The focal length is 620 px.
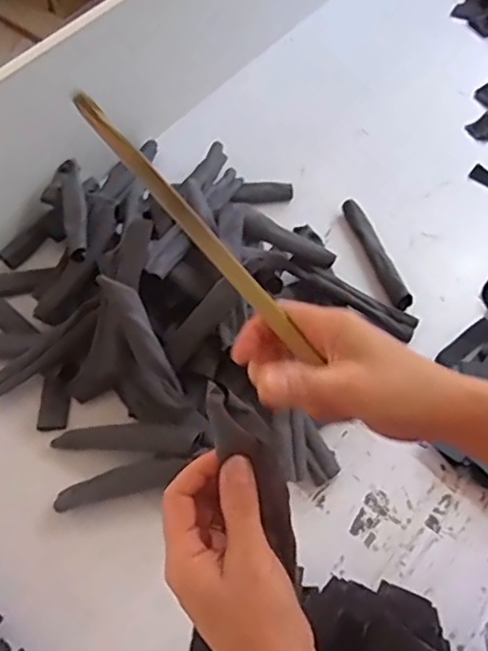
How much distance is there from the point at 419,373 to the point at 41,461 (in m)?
0.525

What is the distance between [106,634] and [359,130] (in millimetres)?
811

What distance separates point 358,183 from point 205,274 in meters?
0.329

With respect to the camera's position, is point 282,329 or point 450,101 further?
point 450,101

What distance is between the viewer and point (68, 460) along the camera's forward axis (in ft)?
2.426

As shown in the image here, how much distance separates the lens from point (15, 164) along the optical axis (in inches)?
35.04

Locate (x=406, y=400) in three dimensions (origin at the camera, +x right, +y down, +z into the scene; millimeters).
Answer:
(96, 43, 368)

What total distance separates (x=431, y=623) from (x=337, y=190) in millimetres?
592

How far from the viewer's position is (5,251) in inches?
35.22

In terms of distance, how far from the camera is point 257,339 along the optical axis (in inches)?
15.81

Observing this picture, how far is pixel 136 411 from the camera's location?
2.500 feet

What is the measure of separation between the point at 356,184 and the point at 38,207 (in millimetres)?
479

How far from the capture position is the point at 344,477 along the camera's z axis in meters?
0.727

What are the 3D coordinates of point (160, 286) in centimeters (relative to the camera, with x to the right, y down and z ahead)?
(-10.0, -4.6, 73.2)

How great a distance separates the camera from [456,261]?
0.882 metres

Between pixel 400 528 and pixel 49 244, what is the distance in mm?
602

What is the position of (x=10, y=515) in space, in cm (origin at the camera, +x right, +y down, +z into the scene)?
(-26.5, 21.4, 71.5)

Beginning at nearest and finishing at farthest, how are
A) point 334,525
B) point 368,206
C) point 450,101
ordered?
point 334,525
point 368,206
point 450,101

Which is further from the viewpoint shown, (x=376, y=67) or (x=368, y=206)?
(x=376, y=67)

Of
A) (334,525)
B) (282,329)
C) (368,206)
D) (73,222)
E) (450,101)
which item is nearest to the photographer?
(282,329)

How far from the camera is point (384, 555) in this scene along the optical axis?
2.251 ft

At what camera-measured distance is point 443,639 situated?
25.16 inches

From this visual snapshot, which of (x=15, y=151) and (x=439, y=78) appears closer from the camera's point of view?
(x=15, y=151)
